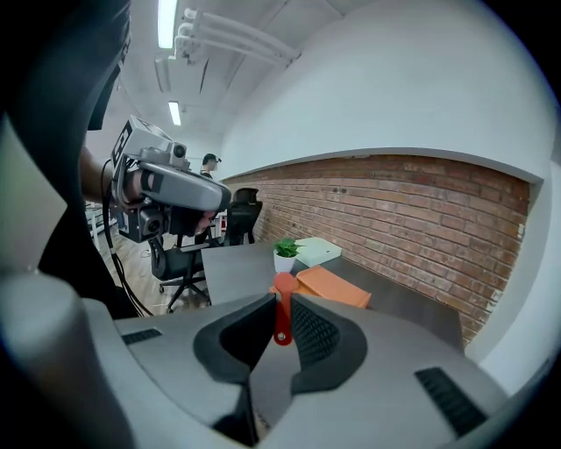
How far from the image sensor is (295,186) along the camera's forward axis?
1.259 meters

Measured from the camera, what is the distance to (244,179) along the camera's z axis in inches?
95.04

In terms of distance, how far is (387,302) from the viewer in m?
0.434

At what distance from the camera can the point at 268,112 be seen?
139.2 centimetres

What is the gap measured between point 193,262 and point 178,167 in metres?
1.091

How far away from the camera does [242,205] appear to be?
1348 mm

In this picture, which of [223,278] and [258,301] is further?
[223,278]

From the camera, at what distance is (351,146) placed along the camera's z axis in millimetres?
647

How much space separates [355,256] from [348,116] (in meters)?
0.900

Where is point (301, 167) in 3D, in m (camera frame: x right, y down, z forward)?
(0.191, -0.565, 1.188)

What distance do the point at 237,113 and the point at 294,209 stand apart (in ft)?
10.353

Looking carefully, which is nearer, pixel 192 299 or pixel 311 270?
pixel 311 270

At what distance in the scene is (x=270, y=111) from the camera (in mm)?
1354

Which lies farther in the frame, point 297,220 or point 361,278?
point 297,220

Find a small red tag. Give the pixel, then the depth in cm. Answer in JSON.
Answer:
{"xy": [282, 309], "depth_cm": 10.3}

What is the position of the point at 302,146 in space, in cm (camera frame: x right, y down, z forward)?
(17.6, -65.7, 96.3)

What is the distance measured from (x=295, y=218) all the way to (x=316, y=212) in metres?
0.257

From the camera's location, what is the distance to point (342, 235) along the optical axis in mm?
879
